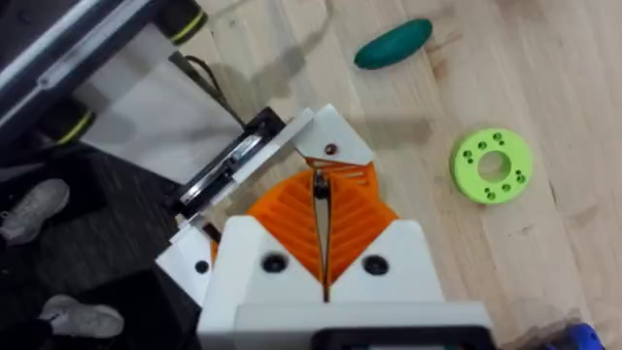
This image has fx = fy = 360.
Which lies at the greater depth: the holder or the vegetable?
vegetable
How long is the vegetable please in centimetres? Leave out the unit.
9
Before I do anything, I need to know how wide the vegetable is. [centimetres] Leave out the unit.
4
